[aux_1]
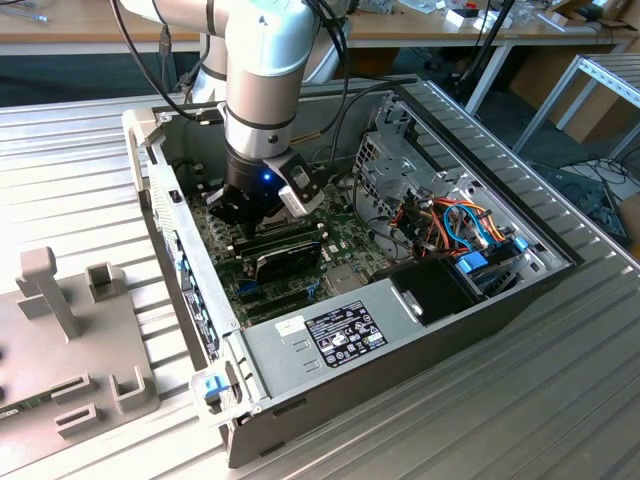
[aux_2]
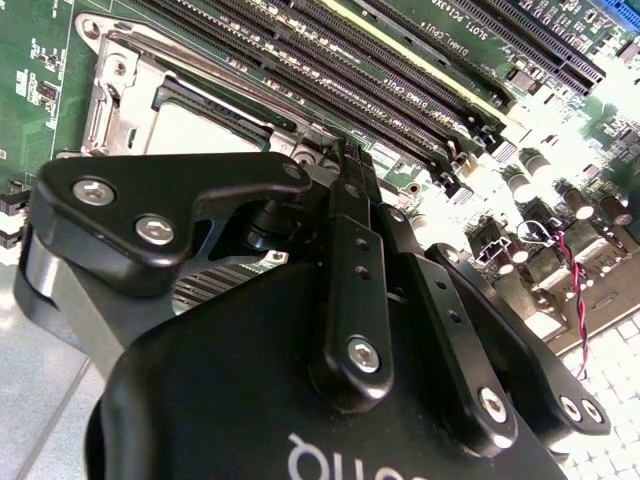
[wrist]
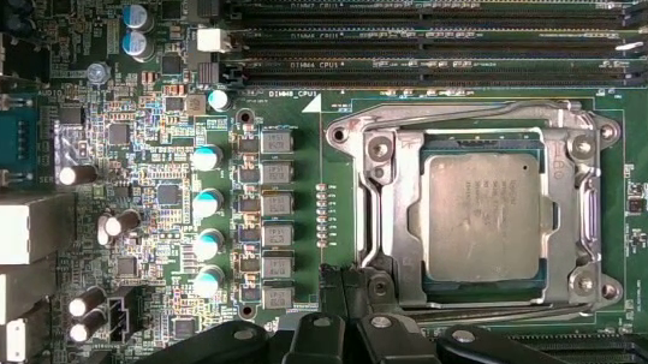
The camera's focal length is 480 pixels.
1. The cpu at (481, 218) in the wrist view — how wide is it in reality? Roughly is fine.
4 cm
